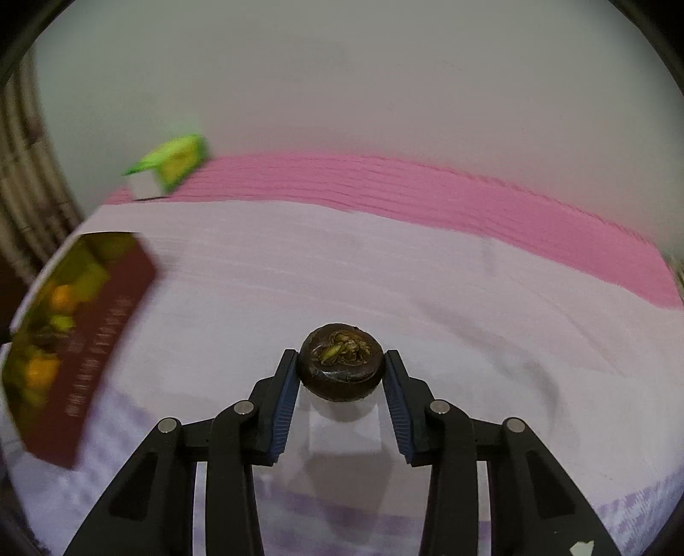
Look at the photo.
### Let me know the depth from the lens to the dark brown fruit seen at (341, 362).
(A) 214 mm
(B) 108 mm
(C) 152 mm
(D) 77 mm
(B) 108 mm

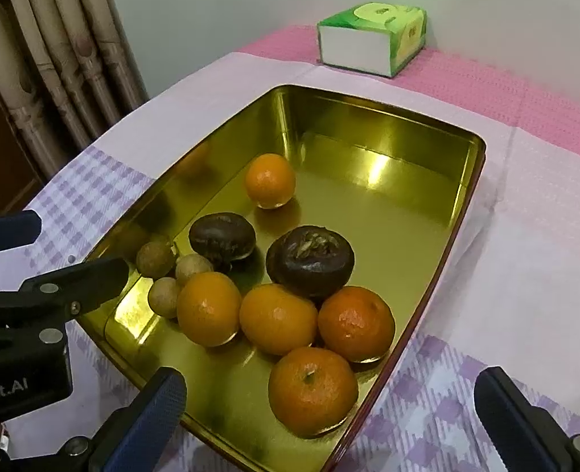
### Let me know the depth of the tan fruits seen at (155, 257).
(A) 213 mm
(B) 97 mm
(A) 213 mm

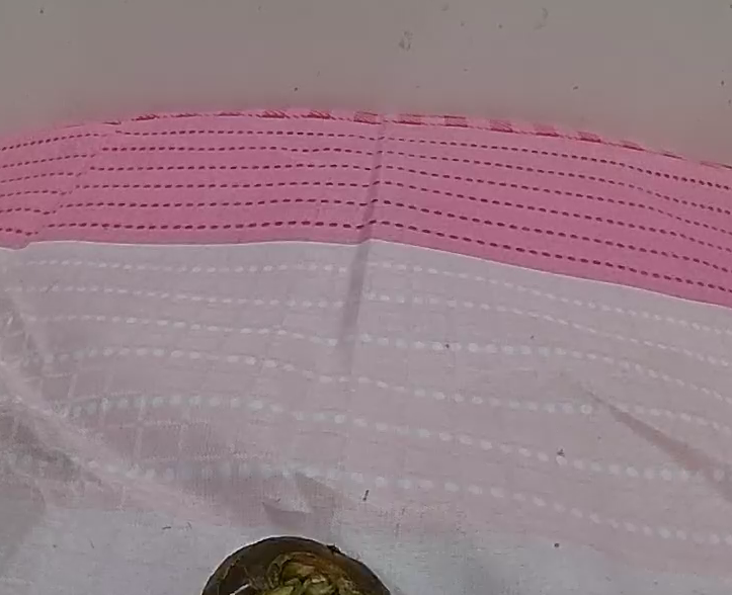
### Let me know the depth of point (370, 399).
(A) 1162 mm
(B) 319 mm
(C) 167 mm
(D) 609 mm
(C) 167 mm

